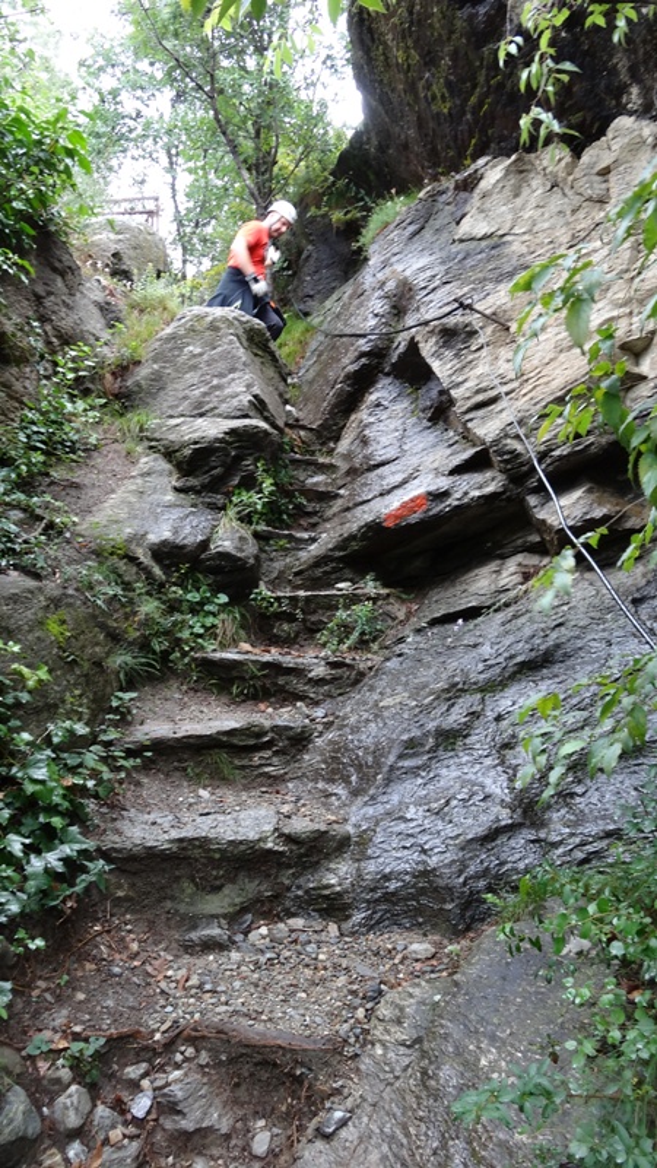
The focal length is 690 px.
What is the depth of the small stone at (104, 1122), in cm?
254.1
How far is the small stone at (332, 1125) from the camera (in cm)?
261.3
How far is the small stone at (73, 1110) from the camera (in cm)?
250.0
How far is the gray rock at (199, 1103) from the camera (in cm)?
262.7
